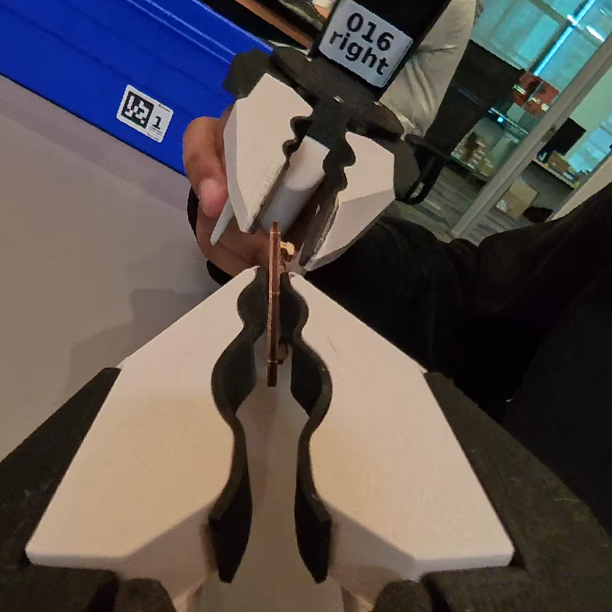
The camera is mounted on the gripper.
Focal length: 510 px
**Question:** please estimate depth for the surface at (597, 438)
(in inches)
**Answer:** Looks like 10.2 inches.

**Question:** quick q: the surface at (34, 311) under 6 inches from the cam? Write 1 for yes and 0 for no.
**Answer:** 0

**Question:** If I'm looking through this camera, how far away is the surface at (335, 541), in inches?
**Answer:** Roughly 2.7 inches.

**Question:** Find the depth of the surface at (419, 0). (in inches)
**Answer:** Close to 9.2 inches.

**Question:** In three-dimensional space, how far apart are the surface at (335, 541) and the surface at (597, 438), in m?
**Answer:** Approximately 0.239 meters.

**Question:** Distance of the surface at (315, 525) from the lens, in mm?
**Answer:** Roughly 74 millimeters from the viewpoint.

